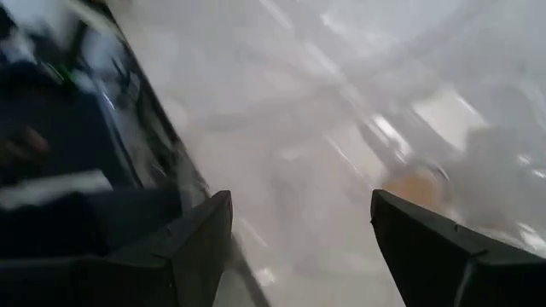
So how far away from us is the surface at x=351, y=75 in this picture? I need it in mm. 254 mm.
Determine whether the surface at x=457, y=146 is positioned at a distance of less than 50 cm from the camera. Yep.
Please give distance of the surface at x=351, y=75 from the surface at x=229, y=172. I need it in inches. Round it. 7 in.
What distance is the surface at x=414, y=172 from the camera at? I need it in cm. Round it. 23 cm.
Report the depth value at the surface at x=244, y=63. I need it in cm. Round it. 33 cm.
